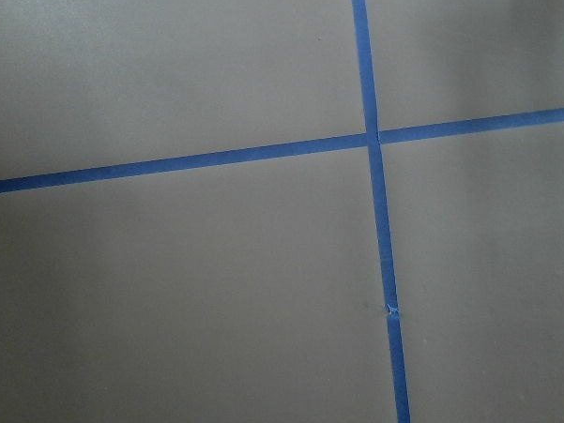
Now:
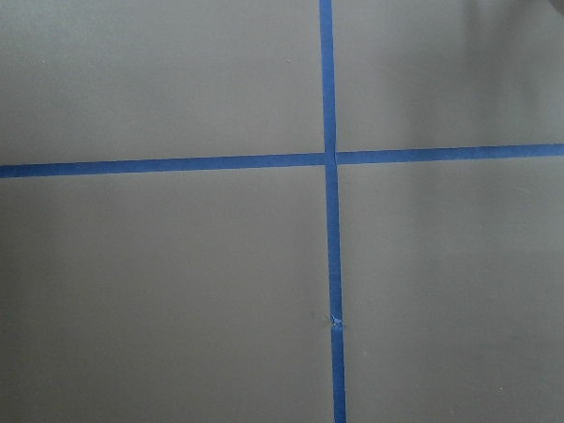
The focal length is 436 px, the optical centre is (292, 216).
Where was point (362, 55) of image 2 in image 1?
[399, 24]
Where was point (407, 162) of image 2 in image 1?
[456, 135]
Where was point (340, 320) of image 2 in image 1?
[395, 308]
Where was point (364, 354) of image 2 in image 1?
[424, 341]
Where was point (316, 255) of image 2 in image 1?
[365, 242]
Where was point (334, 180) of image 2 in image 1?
[379, 161]
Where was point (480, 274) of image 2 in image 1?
[544, 249]
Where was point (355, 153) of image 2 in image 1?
[399, 130]
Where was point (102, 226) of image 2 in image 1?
[143, 229]
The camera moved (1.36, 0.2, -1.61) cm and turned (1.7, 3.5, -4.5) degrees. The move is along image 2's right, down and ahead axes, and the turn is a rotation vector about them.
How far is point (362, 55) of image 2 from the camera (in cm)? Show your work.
Match in image 1: (399, 24)
Lens distortion: small
Corrected for the turn = (399, 24) rotated by (-1.7, -3.5, 4.5) degrees = (384, 49)
Parallax in x = 384 - 362 = 22 px
Pixels from centre = 384 - 292 = 92 px
Depth = (focal length × move right - pixels from centre × move ahead) / parallax = (436 × 1.36 - 92 × (-1.61)) / 22 = (592.96 - (-148.12)) / 22 = 741.08 / 22 = 33.7 cm
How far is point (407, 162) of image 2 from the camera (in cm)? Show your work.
Match in image 1: (456, 135)
Lens distortion: small
Corrected for the turn = (456, 135) rotated by (-1.7, -3.5, 4.5) degrees = (431, 162)
Parallax in x = 431 - 407 = 24 px
Pixels from centre = 431 - 292 = 139 px
Depth = (focal length × move right - pixels from centre × move ahead) / parallax = (436 × 1.36 - 139 × (-1.61)) / 24 = (592.96 - (-223.79)) / 24 = 816.75 / 24 = 34.0 cm
